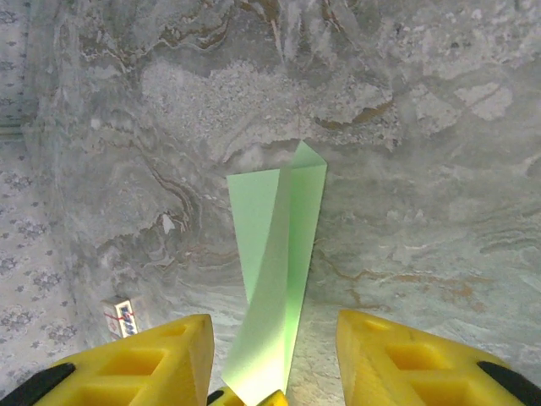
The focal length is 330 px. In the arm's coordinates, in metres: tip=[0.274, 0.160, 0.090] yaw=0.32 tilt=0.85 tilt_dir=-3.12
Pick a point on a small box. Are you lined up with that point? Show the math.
Small box: at (117, 308)
Where the gripper would land, going straight down: (402, 257)
Offset right in the picture ≈ -0.343 m
Offset up in the picture ≈ -0.156 m
Picture right, in the arm's axes = (cos(yaw), sin(yaw)) = (cos(0.32), sin(0.32)) = (0.949, 0.315)
Picture up, in the arm's axes = (-sin(yaw), cos(yaw)) = (-0.315, 0.949)
Move = offset right * picture right + offset up * picture up = -0.343 * (0.949, 0.315) + (-0.156) * (-0.315, 0.949) = (-0.276, -0.256) m
New position = tip + move = (0.274, 0.160) + (-0.276, -0.256) = (-0.002, -0.096) m
Distance to move = sqrt((-0.276)^2 + (-0.256)^2) = 0.376 m
Lined up (within 0.02 m)? 0.376 >= 0.02, so no
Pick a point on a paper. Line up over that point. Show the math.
Paper: at (276, 202)
Where the gripper would land, going straight down: (402, 257)
Offset right in the picture ≈ -0.071 m
Offset up in the picture ≈ 0.015 m
Picture right, in the arm's axes = (cos(yaw), sin(yaw)) = (cos(0.32), sin(0.32)) = (0.949, 0.315)
Picture up, in the arm's axes = (-sin(yaw), cos(yaw)) = (-0.315, 0.949)
Move = offset right * picture right + offset up * picture up = -0.071 * (0.949, 0.315) + 0.015 * (-0.315, 0.949) = (-0.072, -0.008) m
New position = tip + move = (0.274, 0.160) + (-0.072, -0.008) = (0.202, 0.152) m
Distance to move = sqrt((-0.072)^2 + (-0.008)^2) = 0.072 m
Already lined up (within 0.02 m)? 0.072 >= 0.02, so no
